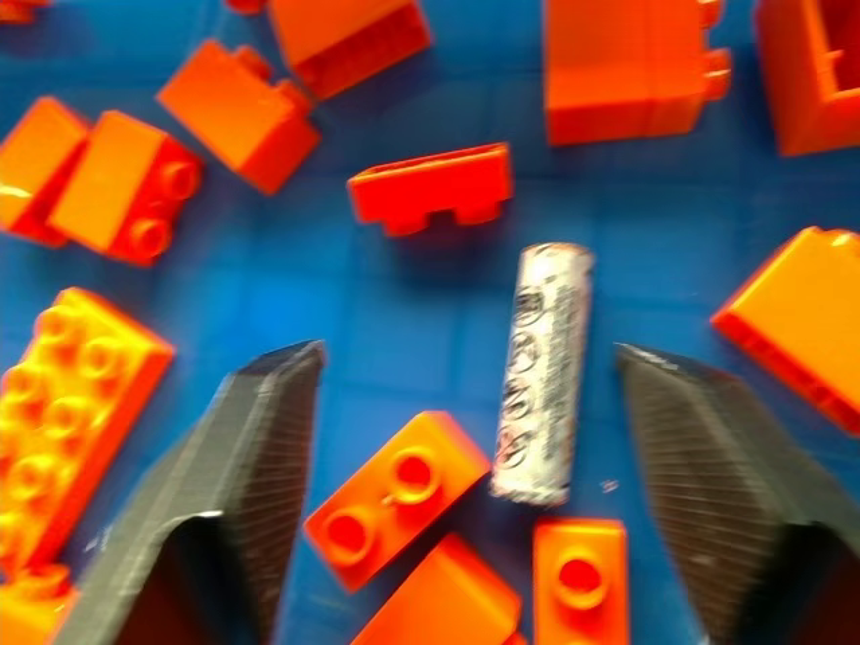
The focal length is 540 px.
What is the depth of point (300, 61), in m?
0.118
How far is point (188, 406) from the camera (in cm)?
12.8
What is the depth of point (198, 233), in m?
0.135
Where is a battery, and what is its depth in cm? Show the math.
Pixel: (532, 464)
Edges: (528, 503), (557, 244)
Size in the image = √((557 − 528)² + (503 − 244)²) = 261 px
Actual size ≈ 4.7 cm
Depth = focal length × actual size / size in the image = 540 × 4.7 / 261 = 9.7 cm
